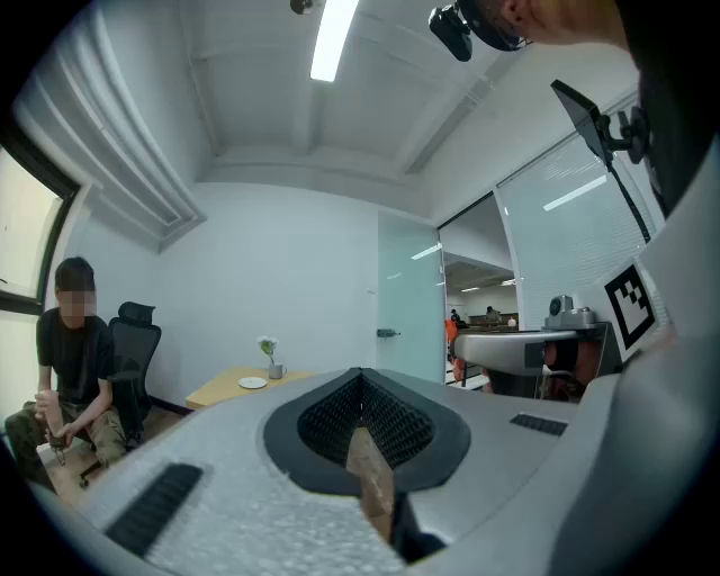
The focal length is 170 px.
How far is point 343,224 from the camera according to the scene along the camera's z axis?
70.92 inches

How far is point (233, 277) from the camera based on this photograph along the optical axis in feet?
4.548

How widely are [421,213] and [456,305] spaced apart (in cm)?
235.2

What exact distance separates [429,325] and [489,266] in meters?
2.094

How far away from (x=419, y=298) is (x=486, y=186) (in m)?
1.448

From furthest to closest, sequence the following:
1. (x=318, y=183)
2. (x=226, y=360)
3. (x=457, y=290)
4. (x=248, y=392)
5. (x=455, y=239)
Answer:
(x=457, y=290), (x=455, y=239), (x=318, y=183), (x=226, y=360), (x=248, y=392)

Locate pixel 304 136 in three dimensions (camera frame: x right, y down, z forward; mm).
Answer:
(-695, -1873, 1659)

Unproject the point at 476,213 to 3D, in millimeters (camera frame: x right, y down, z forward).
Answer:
(1859, -1171, 2284)

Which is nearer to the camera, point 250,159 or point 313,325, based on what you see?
point 313,325

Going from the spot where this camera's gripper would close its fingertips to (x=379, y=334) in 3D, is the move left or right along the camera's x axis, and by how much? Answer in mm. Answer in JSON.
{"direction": "right", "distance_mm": 178}

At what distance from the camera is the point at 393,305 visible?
5.637 feet

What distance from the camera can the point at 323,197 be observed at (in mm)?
1798

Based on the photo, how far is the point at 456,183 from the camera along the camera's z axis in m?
1.826

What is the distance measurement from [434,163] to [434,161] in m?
0.054

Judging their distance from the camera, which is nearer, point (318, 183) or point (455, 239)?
point (318, 183)

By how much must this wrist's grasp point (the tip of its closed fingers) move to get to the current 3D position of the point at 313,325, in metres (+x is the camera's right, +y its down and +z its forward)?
(-0.441, 0.313, 1.415)

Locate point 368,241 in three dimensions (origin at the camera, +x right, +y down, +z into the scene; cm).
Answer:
(9.3, -50.0, 184.7)

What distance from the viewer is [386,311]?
168.9 centimetres

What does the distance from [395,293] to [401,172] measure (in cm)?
199.5

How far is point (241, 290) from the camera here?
4.560ft

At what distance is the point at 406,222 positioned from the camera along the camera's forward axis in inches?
77.26

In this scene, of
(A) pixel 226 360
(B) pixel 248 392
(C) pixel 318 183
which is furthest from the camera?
(C) pixel 318 183

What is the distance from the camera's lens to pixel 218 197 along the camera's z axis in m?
1.448

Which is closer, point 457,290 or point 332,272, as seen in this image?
point 332,272

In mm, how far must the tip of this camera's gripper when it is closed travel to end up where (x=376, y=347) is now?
1646

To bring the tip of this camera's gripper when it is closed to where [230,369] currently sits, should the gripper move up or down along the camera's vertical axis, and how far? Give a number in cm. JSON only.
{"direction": "down", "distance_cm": 49.4}

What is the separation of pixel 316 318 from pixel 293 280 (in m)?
0.426
